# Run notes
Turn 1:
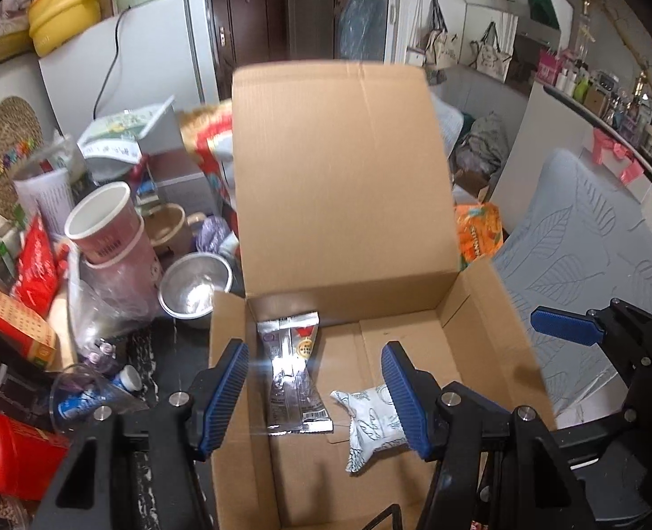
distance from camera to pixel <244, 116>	24.4 centimeters
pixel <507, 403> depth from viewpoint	19.8 centimeters
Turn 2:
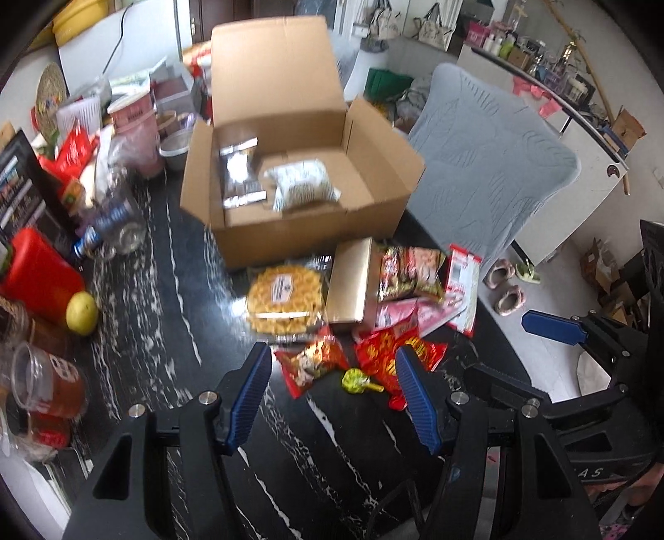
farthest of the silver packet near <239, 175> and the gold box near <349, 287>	the silver packet
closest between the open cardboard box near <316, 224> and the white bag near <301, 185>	the open cardboard box
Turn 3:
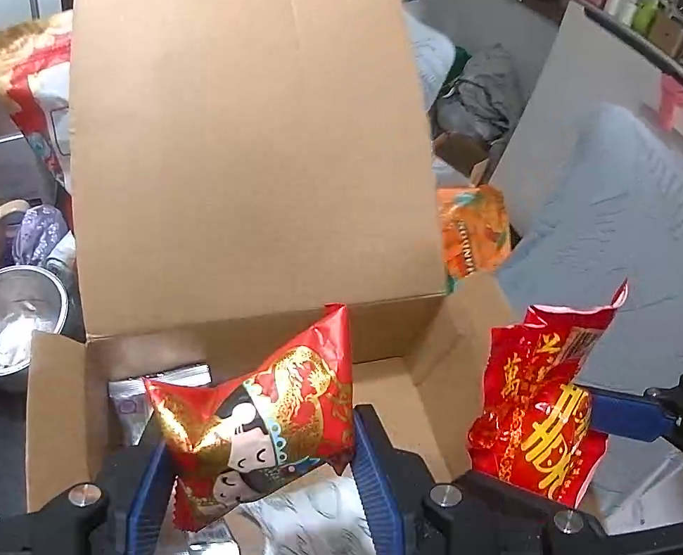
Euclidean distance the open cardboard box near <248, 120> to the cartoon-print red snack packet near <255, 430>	19.4 centimeters
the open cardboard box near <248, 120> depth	23.6 centimeters
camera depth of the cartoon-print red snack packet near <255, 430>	9.2 centimeters
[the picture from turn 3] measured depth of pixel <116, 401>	23.8 centimeters
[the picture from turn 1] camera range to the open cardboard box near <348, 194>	26.0 centimeters
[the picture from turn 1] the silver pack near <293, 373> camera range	24.9 centimeters
